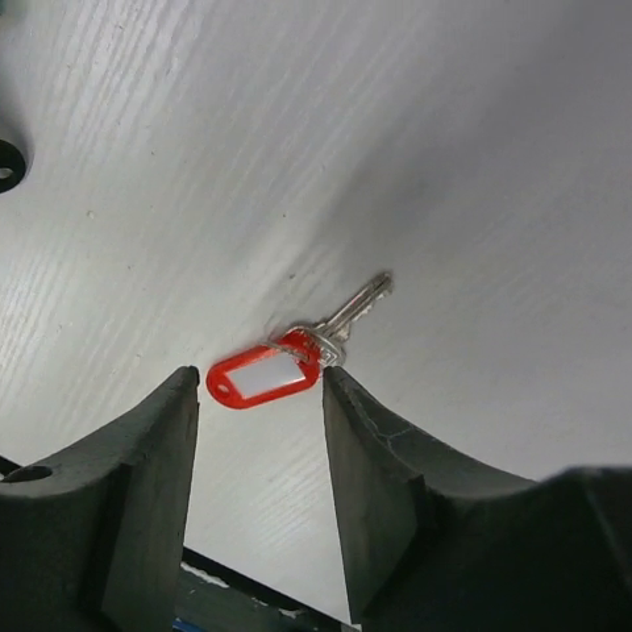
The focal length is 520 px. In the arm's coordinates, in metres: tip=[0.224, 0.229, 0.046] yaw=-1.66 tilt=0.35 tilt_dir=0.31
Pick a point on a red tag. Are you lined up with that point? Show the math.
Red tag: at (265, 375)
Where the gripper would land: (276, 309)
Gap right in the picture ≈ -0.004 m
Gap up in the picture ≈ -0.032 m
Picture right, in the arm's axes = (cos(yaw), sin(yaw)) = (cos(-1.66), sin(-1.66)) = (-0.089, -0.996)
Picture up, in the arm's axes = (-sin(yaw), cos(yaw)) = (0.996, -0.089)
Move = gap right × picture right + gap up × picture up = -0.004 × (-0.089, -0.996) + (-0.032) × (0.996, -0.089) = (-0.032, 0.007) m
Target = tip + move = (0.224, 0.229) + (-0.032, 0.007) = (0.192, 0.236) m
Length of the move = √((-0.032)² + 0.007²) = 0.033 m
Lined up (within 0.02 m)? 0.033 ≥ 0.02, so no
